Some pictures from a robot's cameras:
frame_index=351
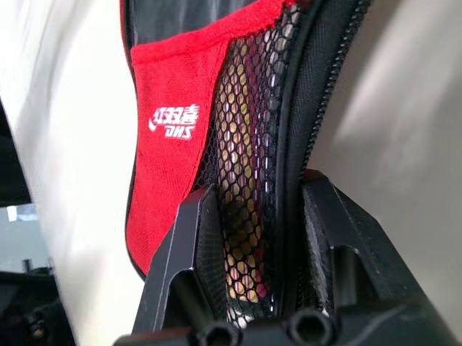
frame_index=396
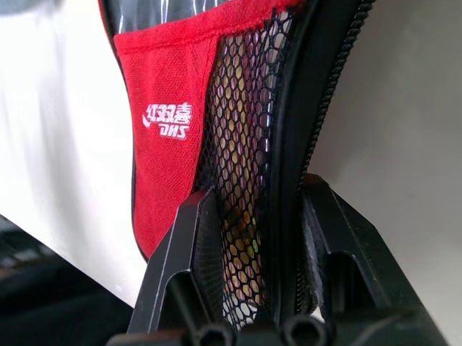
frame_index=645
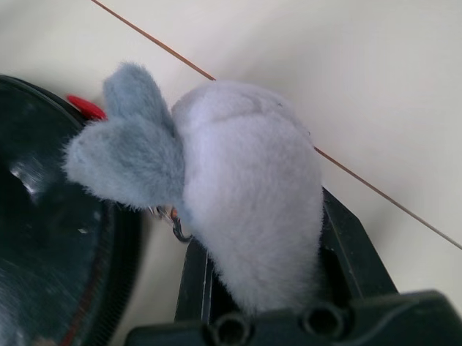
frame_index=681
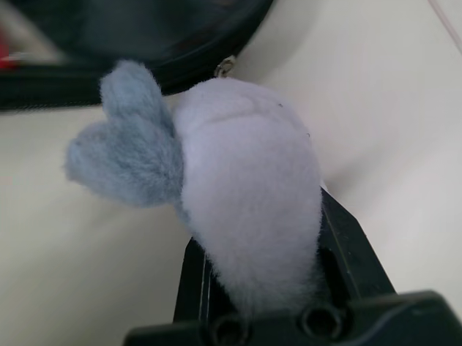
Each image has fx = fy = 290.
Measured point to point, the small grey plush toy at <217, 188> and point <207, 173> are 4mm apart.
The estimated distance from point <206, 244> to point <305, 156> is 29mm.
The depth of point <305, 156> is 66mm.
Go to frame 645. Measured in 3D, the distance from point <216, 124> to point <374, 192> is 117mm.
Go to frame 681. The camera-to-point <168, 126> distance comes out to 63mm.
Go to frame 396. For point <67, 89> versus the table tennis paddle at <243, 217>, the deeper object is point <67, 89>.
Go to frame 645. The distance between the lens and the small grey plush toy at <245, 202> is 57mm.
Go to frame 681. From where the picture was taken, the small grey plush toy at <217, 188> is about 59mm away.
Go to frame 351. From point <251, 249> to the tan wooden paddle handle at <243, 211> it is 11mm.
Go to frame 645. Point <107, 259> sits 114mm from the camera.
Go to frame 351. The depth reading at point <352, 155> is 93mm.
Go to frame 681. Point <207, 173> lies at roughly 60mm from the camera.
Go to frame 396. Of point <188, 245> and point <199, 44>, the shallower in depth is point <188, 245>.
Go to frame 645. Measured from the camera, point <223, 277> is 61mm away.
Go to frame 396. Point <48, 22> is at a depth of 211mm.
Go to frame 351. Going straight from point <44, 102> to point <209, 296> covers 295mm.
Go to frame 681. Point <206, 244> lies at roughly 61mm from the camera.
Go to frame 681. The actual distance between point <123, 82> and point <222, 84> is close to 26mm.
